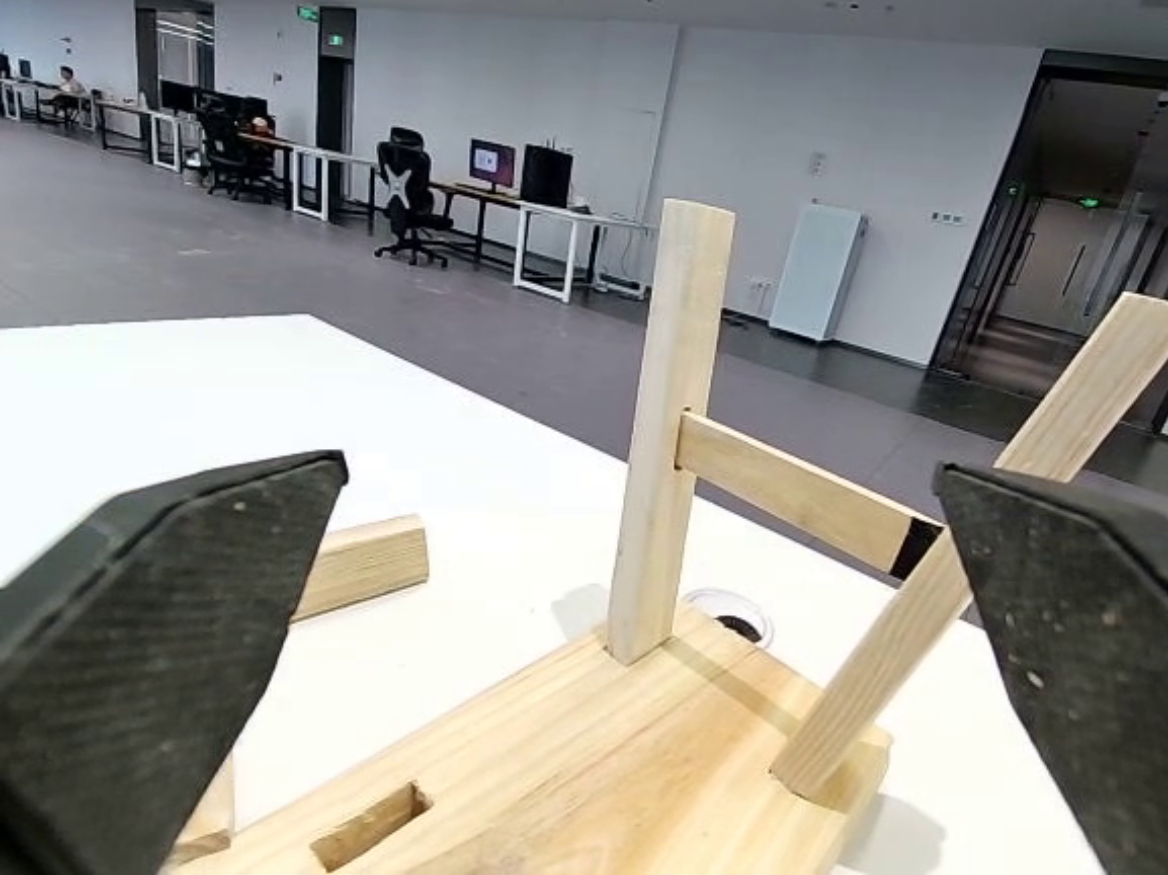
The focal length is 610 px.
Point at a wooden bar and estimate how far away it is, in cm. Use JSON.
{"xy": [875, 529], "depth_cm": 23.5}
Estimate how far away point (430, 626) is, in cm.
31.9
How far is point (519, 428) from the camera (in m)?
0.60
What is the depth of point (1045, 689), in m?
0.07
